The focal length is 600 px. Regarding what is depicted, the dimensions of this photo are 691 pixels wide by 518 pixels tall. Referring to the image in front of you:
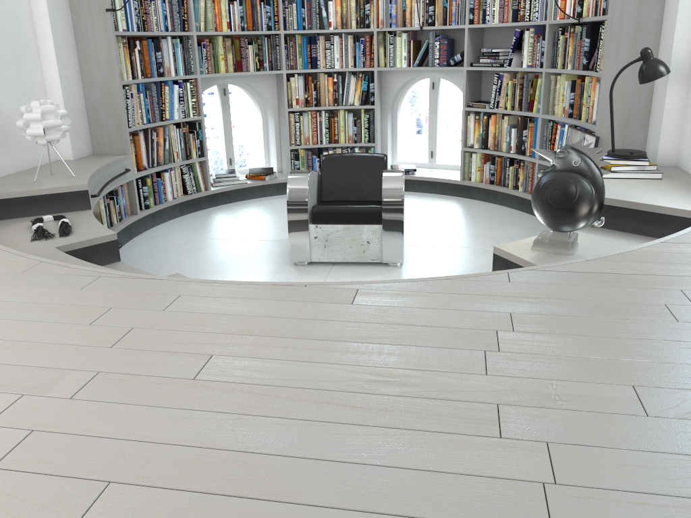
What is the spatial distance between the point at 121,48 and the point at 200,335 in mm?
3789

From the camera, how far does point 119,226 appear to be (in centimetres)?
481

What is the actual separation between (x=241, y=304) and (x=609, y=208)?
220 centimetres

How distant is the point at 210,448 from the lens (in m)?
1.31

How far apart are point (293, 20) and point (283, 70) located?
0.49m

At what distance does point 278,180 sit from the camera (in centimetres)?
635

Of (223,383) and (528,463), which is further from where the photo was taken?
(223,383)

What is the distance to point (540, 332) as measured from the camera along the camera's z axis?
1.78 metres

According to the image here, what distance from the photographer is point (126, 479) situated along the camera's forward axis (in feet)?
3.98

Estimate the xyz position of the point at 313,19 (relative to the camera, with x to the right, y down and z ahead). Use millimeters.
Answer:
(-321, -2220, 5984)

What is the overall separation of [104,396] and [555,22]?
15.0 feet

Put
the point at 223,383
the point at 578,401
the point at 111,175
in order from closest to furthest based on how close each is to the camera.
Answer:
the point at 578,401 → the point at 223,383 → the point at 111,175

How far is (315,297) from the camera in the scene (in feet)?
6.79

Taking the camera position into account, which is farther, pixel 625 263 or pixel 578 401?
pixel 625 263

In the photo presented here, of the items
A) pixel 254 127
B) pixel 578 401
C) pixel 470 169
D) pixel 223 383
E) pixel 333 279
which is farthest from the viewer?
pixel 254 127

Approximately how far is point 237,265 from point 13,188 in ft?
5.04

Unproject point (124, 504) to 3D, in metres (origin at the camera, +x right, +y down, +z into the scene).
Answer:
(-0.42, 0.51, 1.15)

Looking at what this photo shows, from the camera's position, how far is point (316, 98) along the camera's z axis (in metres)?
6.24

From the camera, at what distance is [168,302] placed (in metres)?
2.06

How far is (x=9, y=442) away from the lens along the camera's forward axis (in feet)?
4.39

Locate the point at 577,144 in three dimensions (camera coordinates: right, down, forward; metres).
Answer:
(1.09, -0.45, 2.80)

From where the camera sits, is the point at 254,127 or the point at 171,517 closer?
the point at 171,517

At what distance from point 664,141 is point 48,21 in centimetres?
445
